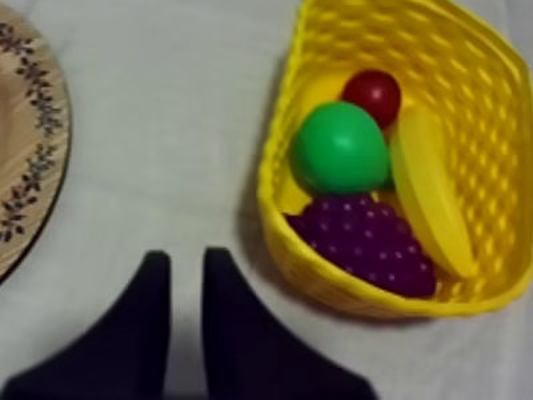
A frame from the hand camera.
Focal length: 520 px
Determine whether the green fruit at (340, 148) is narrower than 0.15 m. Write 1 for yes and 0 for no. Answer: 1
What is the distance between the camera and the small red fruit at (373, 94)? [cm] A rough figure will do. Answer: approx. 36 cm
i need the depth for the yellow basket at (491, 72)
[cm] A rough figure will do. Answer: approx. 34 cm
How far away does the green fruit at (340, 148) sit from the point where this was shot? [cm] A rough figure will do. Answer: approx. 33 cm
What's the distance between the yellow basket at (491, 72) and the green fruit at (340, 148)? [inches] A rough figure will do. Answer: approx. 5 in
